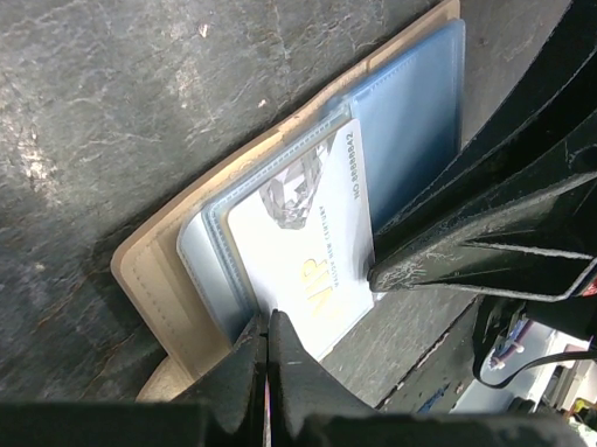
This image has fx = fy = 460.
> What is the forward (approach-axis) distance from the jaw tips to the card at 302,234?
Around 20 millimeters to go.
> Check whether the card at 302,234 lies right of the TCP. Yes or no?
Yes
